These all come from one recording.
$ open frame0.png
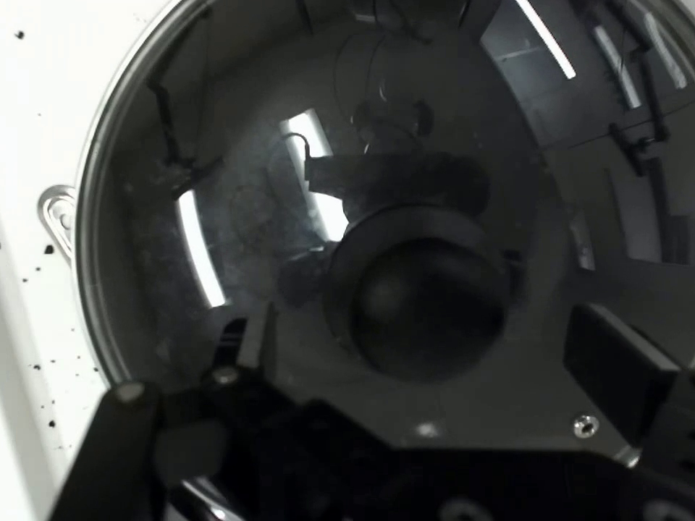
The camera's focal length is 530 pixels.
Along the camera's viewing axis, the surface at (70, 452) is 35.4cm out.
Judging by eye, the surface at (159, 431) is 9.9cm from the camera.
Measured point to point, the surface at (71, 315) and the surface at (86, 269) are 13.8cm apart.
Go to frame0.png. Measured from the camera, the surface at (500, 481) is 9.0cm away.
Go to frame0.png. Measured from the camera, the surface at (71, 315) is 32.9cm away.
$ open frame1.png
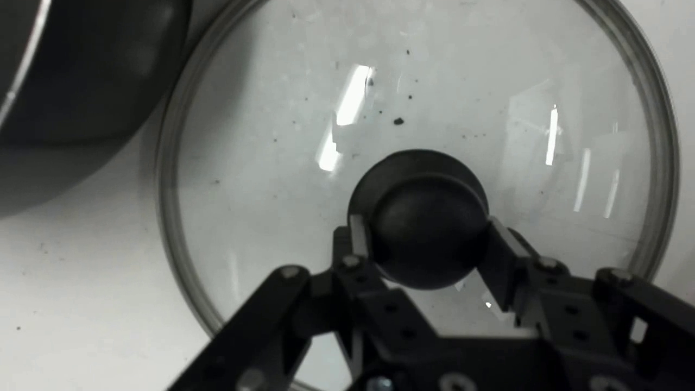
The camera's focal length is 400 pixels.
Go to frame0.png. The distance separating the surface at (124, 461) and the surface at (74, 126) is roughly 26.4cm.
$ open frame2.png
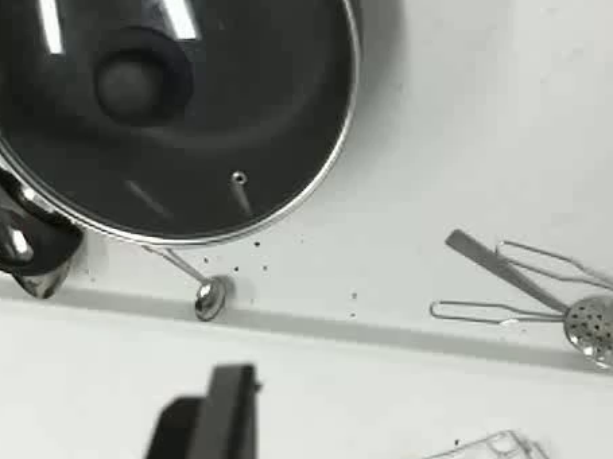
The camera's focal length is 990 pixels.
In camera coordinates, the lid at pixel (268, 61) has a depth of 69.4cm.
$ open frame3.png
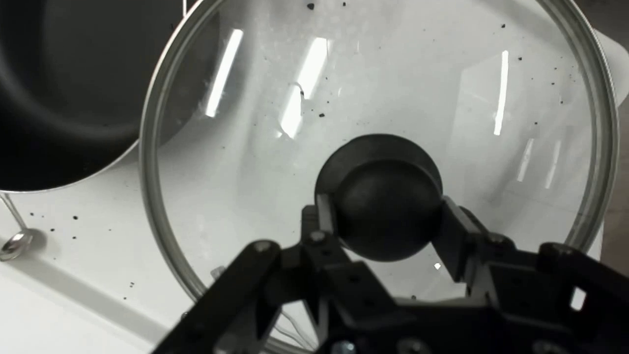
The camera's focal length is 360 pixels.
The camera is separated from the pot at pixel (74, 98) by 33.2cm.
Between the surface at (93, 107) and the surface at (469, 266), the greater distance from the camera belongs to the surface at (93, 107).
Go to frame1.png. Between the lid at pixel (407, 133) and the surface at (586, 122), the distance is 8.7cm.
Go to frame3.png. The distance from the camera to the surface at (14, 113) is 32.9cm.
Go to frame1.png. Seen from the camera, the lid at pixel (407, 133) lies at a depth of 19.9cm.
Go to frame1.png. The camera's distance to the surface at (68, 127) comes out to 12.3cm.
